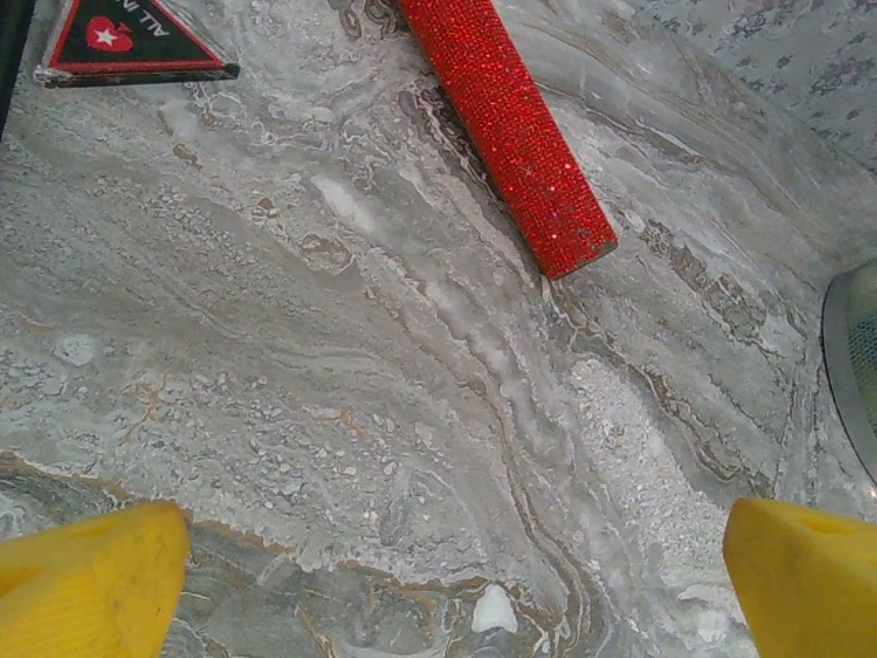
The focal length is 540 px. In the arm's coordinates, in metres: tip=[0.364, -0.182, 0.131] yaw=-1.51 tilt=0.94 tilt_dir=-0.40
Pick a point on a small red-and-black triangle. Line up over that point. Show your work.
Small red-and-black triangle: pixel (111, 41)
Where the gripper would land: (284, 531)
Gap right in the image ~ -0.084 m
Gap up in the image ~ 0.166 m
Image right, in the arm's axes = (cos(yaw), sin(yaw)) = (cos(-1.51), sin(-1.51)) = (0.061, -0.998)
Image up, in the arm's axes = (-sin(yaw), cos(yaw)) = (0.998, 0.061)
Move = gap right * image right + gap up * image up = -0.084 * (0.061, -0.998) + 0.166 * (0.998, 0.061) = (0.161, 0.094) m
Target = tip + move = (0.364, -0.182) + (0.161, 0.094) = (0.525, -0.088) m
Distance to move = sqrt(0.161**2 + 0.094**2) = 0.186 m
Lined up before moving (within 0.02 m)? 0.186 >= 0.02, so no
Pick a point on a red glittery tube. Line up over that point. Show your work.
Red glittery tube: pixel (463, 37)
Where the gripper would land: (284, 531)
Gap right in the image ~ 0.049 m
Gap up in the image ~ 0.216 m
Image right, in the arm's axes = (cos(yaw), sin(yaw)) = (cos(-1.51), sin(-1.51)) = (0.061, -0.998)
Image up, in the arm's axes = (-sin(yaw), cos(yaw)) = (0.998, 0.061)
Move = gap right * image right + gap up * image up = 0.049 * (0.061, -0.998) + 0.216 * (0.998, 0.061) = (0.219, -0.036) m
Target = tip + move = (0.364, -0.182) + (0.219, -0.036) = (0.583, -0.218) m
Distance to move = sqrt(0.219**2 + (-0.036)**2) = 0.222 m
Lined up before moving (within 0.02 m)? 0.222 >= 0.02, so no
